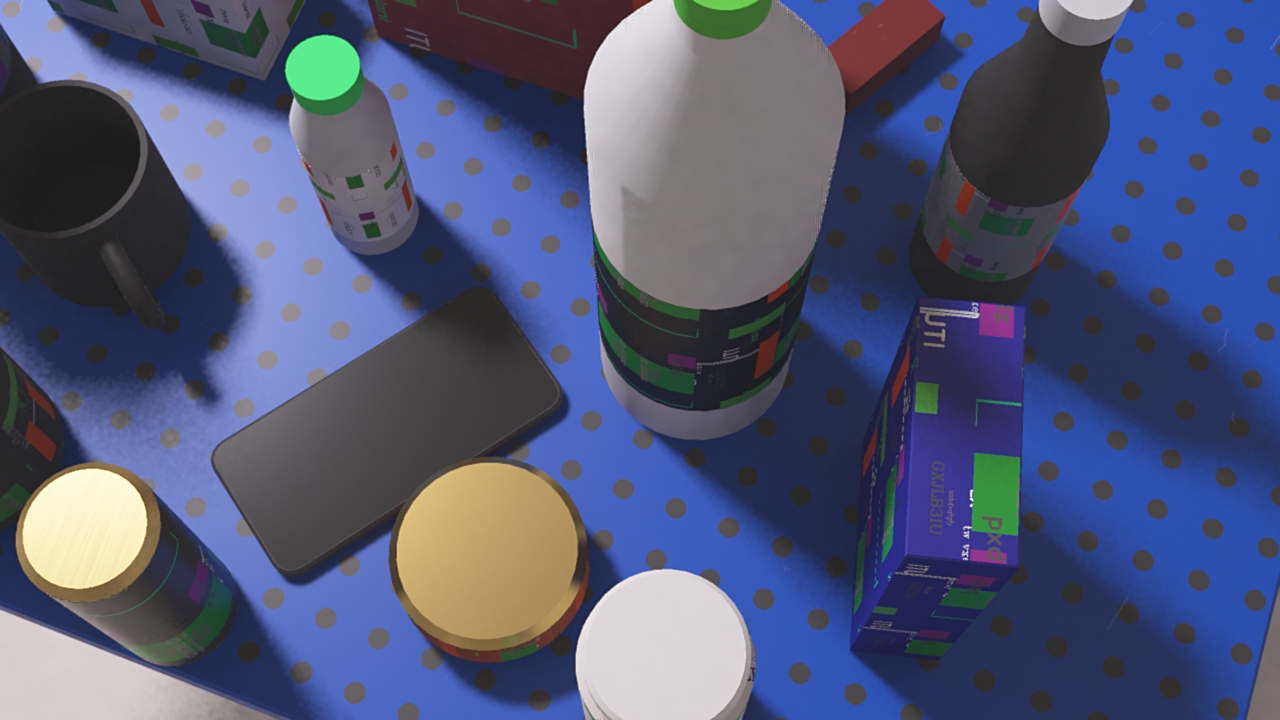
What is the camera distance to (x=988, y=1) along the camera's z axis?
0.848 metres

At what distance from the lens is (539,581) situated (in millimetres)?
707

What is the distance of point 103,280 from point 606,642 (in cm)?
31.3

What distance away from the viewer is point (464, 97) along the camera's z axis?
83.0 centimetres

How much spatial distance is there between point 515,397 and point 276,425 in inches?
4.29

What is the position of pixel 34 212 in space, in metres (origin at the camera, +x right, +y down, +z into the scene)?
(-0.289, -0.071, 0.801)

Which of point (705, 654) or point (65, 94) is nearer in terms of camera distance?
point (705, 654)

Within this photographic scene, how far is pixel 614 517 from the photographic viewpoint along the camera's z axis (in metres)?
0.753

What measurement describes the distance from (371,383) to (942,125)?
0.304 m

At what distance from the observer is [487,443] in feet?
2.483

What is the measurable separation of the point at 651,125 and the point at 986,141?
0.180m

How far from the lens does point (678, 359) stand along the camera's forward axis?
0.673 metres

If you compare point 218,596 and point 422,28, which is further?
point 422,28

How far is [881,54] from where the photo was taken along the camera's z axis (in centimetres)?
81.3

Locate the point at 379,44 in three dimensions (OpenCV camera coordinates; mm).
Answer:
(-131, -158, 841)

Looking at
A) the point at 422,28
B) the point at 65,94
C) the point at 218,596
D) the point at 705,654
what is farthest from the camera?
the point at 422,28

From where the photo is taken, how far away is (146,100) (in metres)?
0.830
